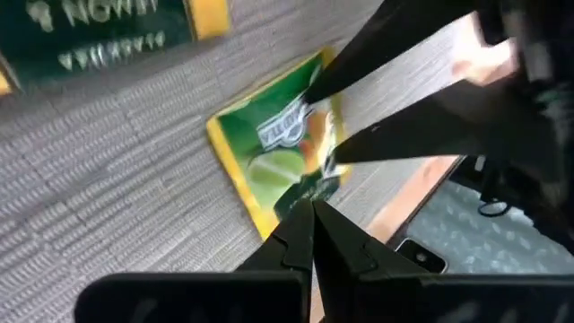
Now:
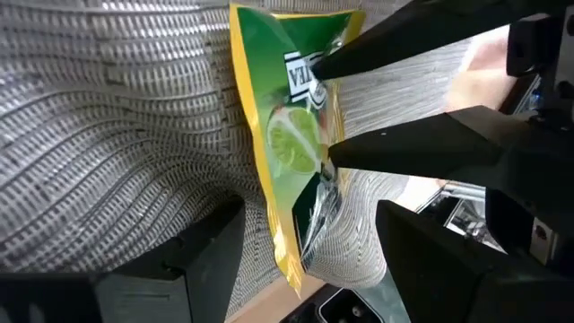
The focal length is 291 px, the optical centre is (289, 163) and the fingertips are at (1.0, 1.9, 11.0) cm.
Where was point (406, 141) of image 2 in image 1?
[398, 128]
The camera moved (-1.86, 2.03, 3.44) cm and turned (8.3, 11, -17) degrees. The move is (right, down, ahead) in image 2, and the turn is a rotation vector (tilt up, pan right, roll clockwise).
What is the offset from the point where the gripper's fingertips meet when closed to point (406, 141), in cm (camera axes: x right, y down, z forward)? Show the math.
Match in image 1: (398, 128)
Lens distortion: small
Without the rotation = (398, 128) rotated by (-8.3, -11, 17) degrees = (338, 194)
Shift in x = 338 - 406 = -68 px
Pixels from centre = 338 - 289 = 49 px
Depth = (focal length · move right - pixels from centre · move ahead) / shift = (291 · (-1.86) - 49 · 3.44) / (-68) = (-541.26 - 168.56) / (-68) = -709.82 / (-68) = 10.4 cm
Right of the camera = (x - centre x) · depth / focal length = (406 - 289) · 10.4 / 291 = 4.2 cm
Down from the camera = (y - centre y) · depth / focal length = (141 - 163) · 10.4 / 291 = -0.8 cm
Offset = (right, down, depth) - fingertips = (4.2, -0.8, 10.4) - (1.0, 1.9, 11.0) = (3.2, -2.7, -0.6) cm
Would closing now pinch that exact spot? no
